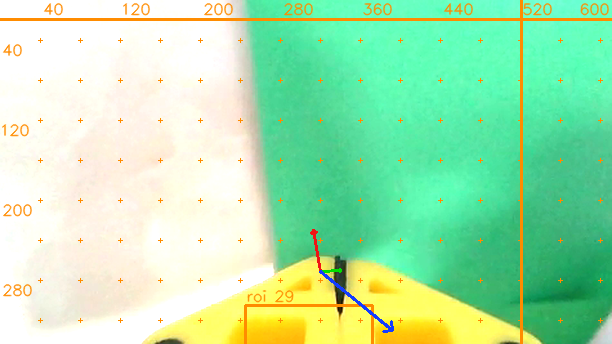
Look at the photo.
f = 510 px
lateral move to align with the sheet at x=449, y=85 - right: 2 cm
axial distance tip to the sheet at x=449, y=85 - 3 cm
